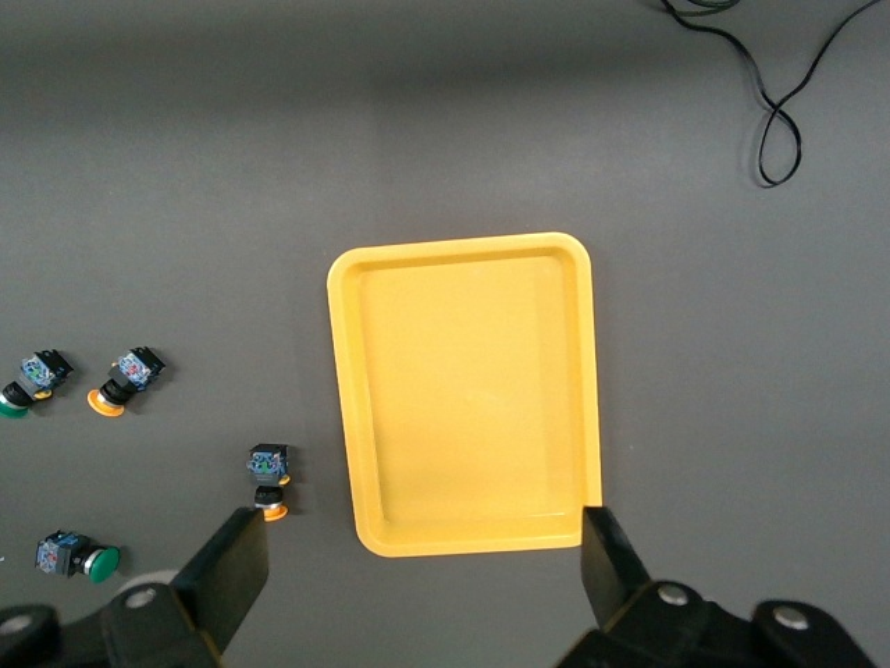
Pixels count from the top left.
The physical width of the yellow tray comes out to 0.266 meters.
